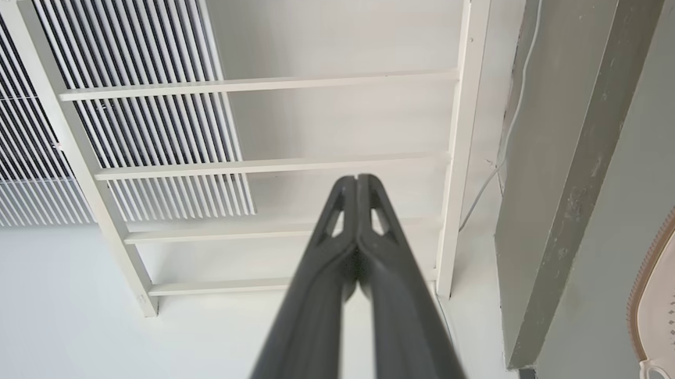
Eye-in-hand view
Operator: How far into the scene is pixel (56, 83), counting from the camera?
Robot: about 0.721 m
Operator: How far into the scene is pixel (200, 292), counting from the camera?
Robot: about 1.064 m
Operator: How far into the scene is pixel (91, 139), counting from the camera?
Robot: about 0.819 m
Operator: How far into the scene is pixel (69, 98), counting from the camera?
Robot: about 0.742 m
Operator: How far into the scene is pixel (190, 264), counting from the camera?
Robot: about 1.096 m
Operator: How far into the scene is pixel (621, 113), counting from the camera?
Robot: about 0.623 m
